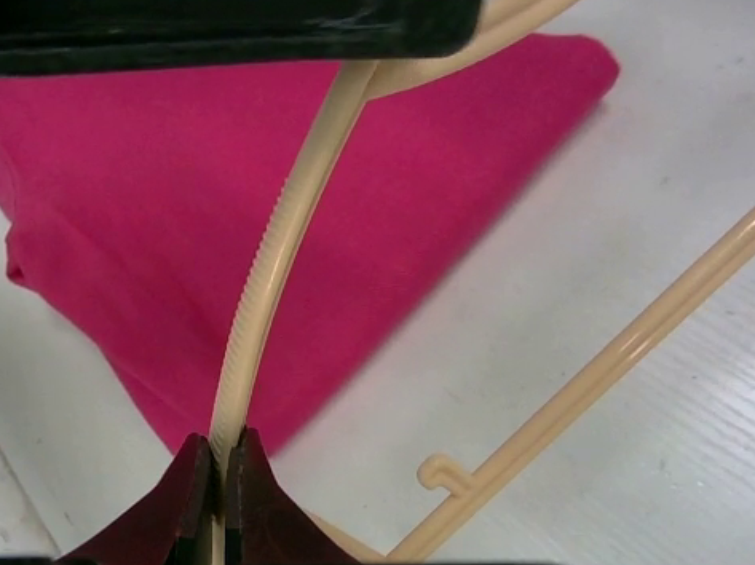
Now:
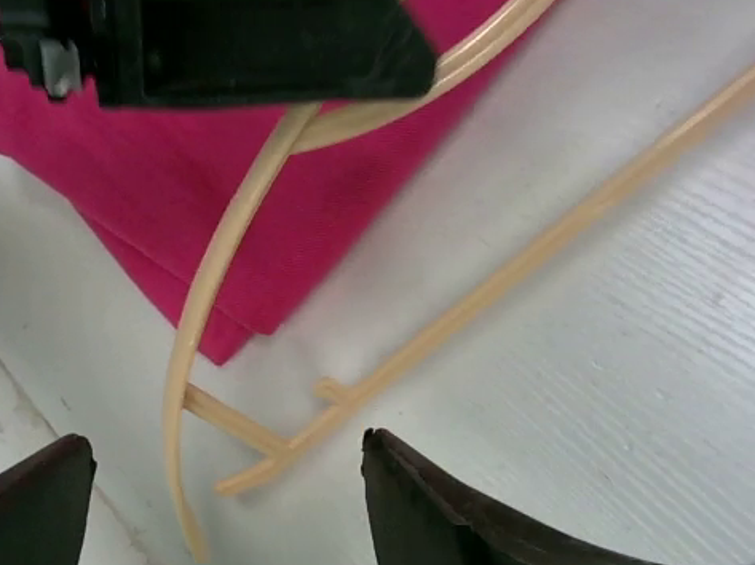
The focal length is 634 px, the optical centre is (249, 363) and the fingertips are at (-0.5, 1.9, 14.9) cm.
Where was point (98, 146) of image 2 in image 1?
[116, 290]
